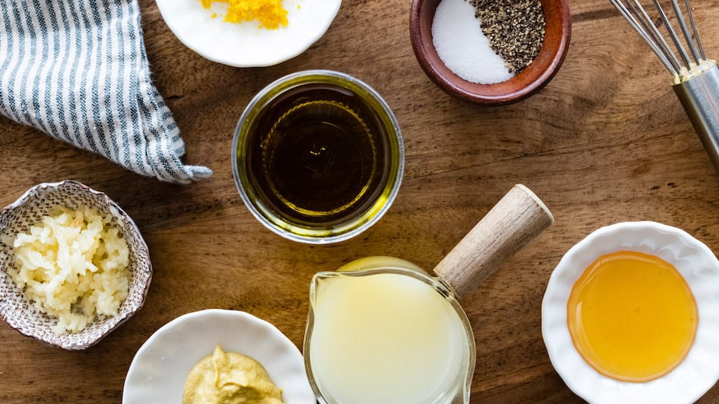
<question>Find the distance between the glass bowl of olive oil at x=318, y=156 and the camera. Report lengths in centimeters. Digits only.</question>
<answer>39</answer>
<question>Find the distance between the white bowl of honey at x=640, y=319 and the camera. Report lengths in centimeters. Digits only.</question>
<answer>39</answer>
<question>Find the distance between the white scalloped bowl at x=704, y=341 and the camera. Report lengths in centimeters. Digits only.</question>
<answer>38</answer>
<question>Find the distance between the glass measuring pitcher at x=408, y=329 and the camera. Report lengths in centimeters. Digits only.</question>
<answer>35</answer>
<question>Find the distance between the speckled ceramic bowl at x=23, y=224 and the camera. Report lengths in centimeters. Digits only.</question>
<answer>39</answer>
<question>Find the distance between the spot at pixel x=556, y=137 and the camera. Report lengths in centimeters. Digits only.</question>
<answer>40</answer>
